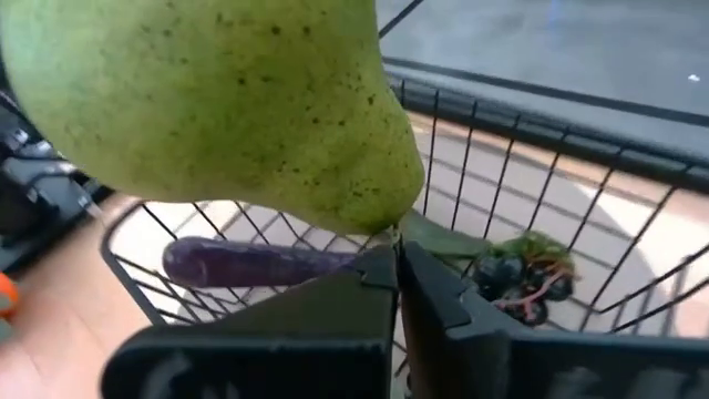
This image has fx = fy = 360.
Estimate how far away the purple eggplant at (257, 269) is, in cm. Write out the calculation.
Actual size: about 3.0 cm
Opposite edges: (256, 285), (260, 243)
Size in the image = sqrt((260 - 256)^2 + (285 - 243)^2) = 42 px
Distance from the camera = focal length * actual size / size in the image = 360 * 3.0 / 42 = 25.7 cm
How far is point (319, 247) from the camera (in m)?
0.335
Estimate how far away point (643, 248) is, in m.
0.272
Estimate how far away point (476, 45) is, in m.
1.882
